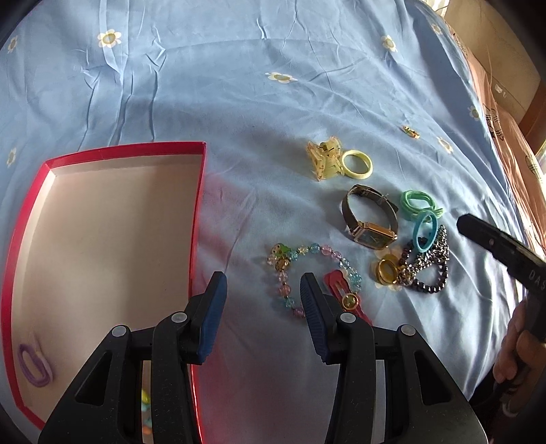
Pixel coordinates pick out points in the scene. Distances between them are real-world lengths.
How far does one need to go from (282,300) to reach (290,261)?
0.030m

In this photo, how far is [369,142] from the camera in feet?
0.686

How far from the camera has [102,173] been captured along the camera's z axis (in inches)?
6.63

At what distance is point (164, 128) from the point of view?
0.218 m

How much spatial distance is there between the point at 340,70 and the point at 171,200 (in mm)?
382

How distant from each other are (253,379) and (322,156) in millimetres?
186

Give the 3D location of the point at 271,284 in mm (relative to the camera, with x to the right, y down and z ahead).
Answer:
(6, 42, 144)

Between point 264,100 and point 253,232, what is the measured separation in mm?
179

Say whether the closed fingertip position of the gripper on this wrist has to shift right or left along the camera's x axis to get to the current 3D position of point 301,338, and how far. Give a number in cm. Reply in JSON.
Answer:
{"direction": "right", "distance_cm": 2.6}

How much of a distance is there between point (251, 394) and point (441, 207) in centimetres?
28.1

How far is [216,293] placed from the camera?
97mm

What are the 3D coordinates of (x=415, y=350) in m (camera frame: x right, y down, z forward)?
(0.056, 0.047, 0.052)

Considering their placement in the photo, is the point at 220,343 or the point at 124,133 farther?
the point at 124,133

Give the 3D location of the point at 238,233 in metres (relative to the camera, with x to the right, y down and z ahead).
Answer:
(-0.019, 0.007, 0.162)

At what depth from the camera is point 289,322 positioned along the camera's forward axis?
0.130 m

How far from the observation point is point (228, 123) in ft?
0.704

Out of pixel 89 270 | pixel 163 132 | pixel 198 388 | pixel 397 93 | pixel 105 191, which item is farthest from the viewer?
pixel 397 93

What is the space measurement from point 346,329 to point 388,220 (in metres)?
0.145

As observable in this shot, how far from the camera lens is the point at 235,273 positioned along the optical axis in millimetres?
146

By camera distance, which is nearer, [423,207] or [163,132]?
[423,207]

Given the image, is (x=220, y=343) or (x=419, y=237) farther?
(x=419, y=237)

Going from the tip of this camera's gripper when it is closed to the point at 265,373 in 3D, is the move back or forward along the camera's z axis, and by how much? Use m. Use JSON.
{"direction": "back", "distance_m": 0.020}

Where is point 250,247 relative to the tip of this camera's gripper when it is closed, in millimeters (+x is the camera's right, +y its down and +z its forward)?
(-9, -18, 27)

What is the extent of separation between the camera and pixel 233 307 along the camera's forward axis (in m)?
0.134

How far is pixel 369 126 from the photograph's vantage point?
0.764ft

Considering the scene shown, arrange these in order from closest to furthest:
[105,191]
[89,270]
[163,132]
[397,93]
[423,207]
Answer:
[89,270] → [105,191] → [423,207] → [163,132] → [397,93]

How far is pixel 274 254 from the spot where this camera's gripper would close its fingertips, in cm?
2.8
